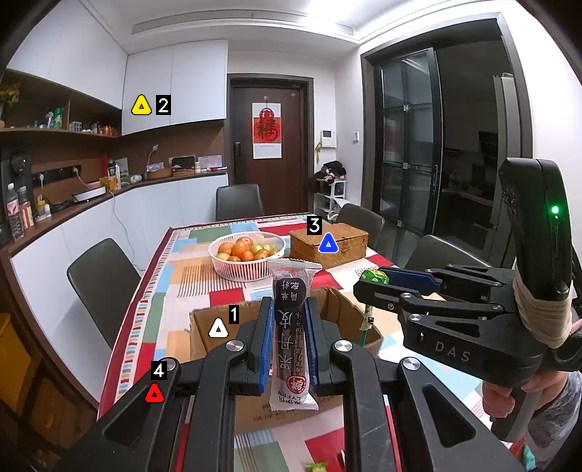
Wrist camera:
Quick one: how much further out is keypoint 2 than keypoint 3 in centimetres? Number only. 73.3
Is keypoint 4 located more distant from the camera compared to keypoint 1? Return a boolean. False
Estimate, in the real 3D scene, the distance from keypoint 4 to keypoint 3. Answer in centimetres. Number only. 67.3
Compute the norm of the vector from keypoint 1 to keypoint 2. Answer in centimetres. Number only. 214.7
